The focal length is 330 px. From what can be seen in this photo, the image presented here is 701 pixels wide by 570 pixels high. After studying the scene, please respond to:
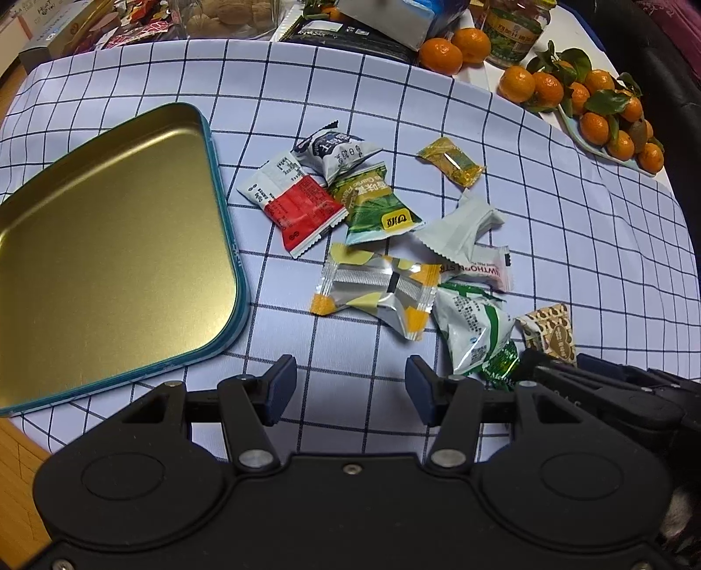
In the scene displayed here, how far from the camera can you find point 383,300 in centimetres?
19.2

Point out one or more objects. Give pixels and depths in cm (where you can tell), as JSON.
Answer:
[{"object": "green-labelled glass jar", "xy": [515, 31]}, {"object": "silver-and-yellow foil packet", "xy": [376, 289], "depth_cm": 19.6}]

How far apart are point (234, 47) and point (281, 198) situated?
0.16 m

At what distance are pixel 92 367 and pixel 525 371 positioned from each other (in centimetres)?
30.7

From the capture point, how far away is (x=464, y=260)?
0.20 meters

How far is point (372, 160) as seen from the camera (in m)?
0.25

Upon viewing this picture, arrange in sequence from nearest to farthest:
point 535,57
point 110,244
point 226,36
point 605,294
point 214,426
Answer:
point 214,426 < point 110,244 < point 605,294 < point 226,36 < point 535,57

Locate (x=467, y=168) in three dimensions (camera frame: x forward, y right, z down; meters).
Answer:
(0.236, 0.089, -0.092)

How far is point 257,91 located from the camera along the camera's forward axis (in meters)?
0.24

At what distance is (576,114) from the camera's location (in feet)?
0.95

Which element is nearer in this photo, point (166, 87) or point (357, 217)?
point (357, 217)

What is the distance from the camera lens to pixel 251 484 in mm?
52

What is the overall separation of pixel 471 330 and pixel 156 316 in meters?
0.21

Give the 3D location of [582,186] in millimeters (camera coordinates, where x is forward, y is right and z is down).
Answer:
(270, 240, -104)

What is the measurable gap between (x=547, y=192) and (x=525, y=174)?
0.092ft

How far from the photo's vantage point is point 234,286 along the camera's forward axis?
0.21 m

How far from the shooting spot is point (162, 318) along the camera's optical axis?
19.7 centimetres

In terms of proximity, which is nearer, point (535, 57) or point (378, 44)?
point (378, 44)
